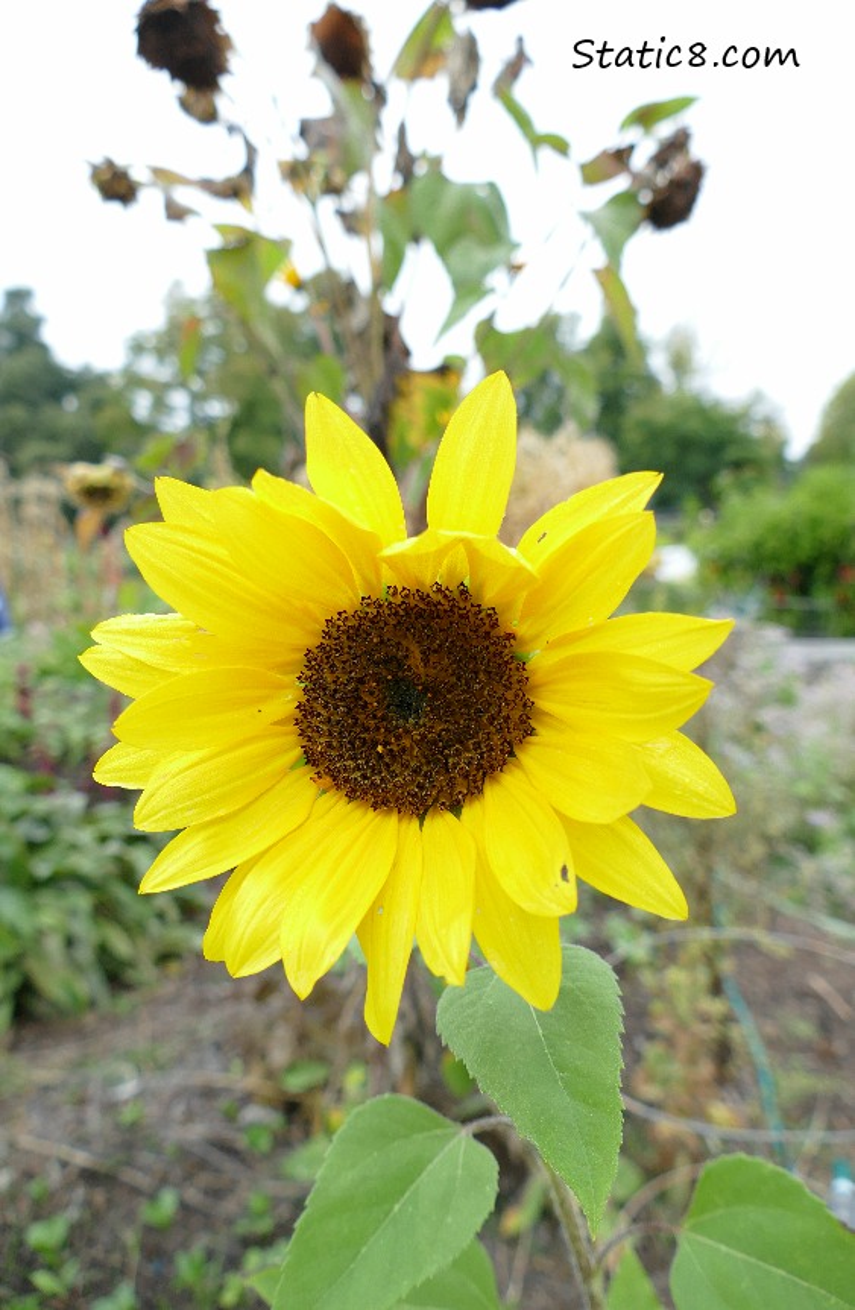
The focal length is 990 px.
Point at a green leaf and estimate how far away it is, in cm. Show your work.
Pixel: (550, 1067)
Edges: (489, 970), (602, 1216)
Apparent span = √((602 − 489)² + (1216 − 970)²) = 271 px
True span ≈ 5.6 cm
Depth = focal length × true span / apparent span = 990 × 5.6 / 271 = 20.5 cm
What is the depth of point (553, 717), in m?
0.231
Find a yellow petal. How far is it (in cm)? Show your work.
Pixel: (392, 931)
Edges: (377, 1037), (410, 815)
Apparent span = √((410 − 377)² + (1037 − 815)²) = 224 px
True span ≈ 4.9 cm
Depth = focal length × true span / apparent span = 990 × 4.9 / 224 = 21.7 cm
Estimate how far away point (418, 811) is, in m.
0.239
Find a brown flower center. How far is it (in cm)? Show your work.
Pixel: (412, 702)
Edges: (306, 756), (512, 647)
Apparent span = √((512 − 306)² + (756 − 647)²) = 233 px
True span ≈ 5.8 cm
Depth = focal length × true span / apparent span = 990 × 5.8 / 233 = 24.6 cm
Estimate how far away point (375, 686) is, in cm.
25.3
